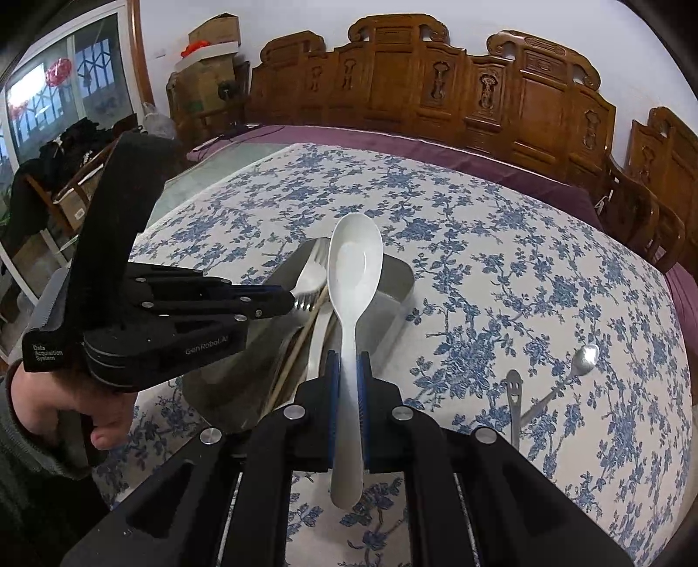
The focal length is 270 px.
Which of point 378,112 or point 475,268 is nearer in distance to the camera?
point 475,268

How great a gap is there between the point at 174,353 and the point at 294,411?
55 mm

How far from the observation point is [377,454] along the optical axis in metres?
0.07

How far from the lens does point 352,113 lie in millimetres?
1161

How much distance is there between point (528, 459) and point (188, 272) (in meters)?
0.31

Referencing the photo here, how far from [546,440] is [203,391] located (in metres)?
0.30

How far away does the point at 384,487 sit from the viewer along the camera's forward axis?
0.16 meters

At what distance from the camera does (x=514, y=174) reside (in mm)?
783

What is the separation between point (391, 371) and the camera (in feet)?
0.76

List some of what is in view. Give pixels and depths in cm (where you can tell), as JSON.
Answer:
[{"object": "white plastic spoon", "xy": [356, 271], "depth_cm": 15.3}, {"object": "fork", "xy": [312, 275], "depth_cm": 25.7}, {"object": "small metal spoon", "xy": [584, 358]}, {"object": "blue-flowered tablecloth", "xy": [523, 262], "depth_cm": 31.6}, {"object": "tray", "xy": [399, 301]}]

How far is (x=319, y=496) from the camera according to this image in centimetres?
16.2

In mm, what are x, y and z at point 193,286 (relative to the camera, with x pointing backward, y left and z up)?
(-164, 106, 5)

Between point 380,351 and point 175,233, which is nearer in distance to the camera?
point 380,351

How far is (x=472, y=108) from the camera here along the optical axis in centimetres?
85.5

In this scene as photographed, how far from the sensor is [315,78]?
3.769 feet

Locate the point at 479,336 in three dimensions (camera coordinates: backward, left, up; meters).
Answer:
(-0.248, -0.134, -0.043)

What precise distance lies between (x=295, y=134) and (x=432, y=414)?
1.37m

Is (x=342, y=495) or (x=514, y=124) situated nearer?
(x=342, y=495)
